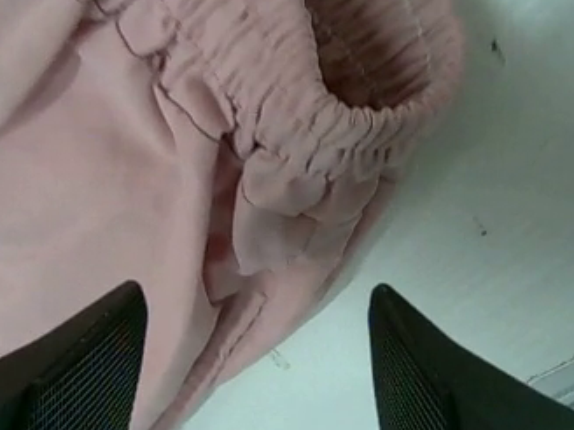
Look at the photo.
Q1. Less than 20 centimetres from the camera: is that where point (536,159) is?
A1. yes

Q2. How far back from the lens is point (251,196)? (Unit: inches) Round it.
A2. roughly 6 inches

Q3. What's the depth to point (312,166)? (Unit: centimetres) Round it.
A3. roughly 15 centimetres

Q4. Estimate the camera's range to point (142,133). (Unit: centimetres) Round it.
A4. roughly 18 centimetres

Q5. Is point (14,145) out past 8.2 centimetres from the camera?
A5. yes

